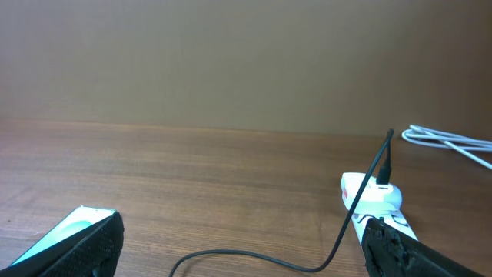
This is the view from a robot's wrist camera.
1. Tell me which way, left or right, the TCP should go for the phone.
left
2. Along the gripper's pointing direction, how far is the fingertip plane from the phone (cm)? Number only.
20.1
